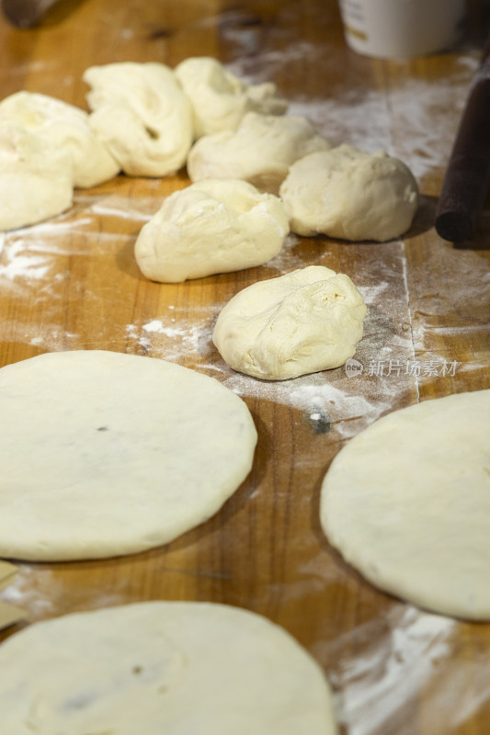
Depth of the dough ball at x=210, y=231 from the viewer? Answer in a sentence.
Its depth is about 75 cm.
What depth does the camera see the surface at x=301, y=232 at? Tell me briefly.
80 cm or so.
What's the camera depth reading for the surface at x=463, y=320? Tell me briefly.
Maybe 73 cm.
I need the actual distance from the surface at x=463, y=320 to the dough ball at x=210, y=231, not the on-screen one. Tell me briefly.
Best guess: 17 cm.
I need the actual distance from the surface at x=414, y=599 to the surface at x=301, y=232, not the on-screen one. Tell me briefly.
Close to 31 cm.
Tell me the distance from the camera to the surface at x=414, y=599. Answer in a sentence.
The surface at x=414, y=599 sits about 58 cm away.
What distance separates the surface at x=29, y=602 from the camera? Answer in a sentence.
I'd say 60 cm.
